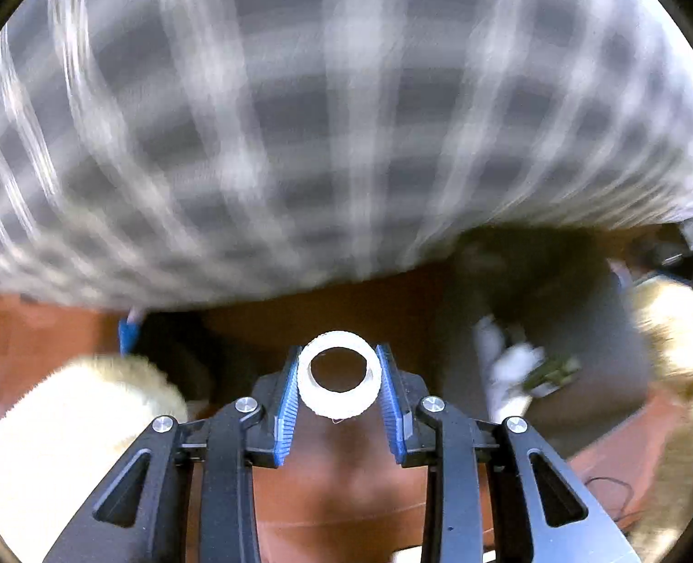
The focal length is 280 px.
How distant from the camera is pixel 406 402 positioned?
85 mm

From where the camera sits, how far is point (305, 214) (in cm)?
11.1

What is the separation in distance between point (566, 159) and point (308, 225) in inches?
5.01

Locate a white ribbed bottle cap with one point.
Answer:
[339,375]

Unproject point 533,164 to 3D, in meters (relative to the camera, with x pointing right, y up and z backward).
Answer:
(0.083, 0.052, -0.096)

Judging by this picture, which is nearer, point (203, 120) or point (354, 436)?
point (203, 120)

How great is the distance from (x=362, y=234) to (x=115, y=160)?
110 mm

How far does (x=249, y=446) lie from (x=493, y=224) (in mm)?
158

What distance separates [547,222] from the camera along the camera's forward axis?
150 mm

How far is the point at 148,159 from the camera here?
0.071 m

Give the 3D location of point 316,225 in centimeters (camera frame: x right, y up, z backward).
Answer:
(-1.3, 2.4, -11.9)

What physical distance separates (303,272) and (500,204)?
0.367 feet

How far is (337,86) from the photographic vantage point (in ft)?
0.214

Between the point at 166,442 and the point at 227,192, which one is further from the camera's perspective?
the point at 227,192

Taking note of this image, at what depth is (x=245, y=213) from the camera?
103 mm

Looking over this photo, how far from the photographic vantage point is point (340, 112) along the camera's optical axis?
0.238 ft

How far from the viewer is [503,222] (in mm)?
141

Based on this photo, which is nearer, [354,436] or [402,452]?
[402,452]
